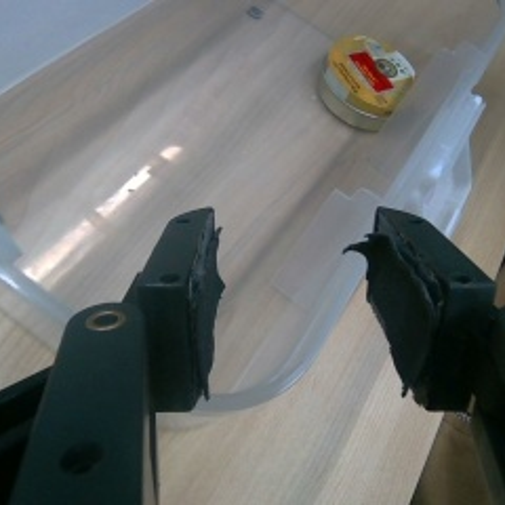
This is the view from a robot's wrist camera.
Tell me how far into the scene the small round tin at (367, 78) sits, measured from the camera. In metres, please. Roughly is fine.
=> approx. 0.31 m
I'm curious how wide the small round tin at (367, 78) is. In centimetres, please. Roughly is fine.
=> approx. 6 cm
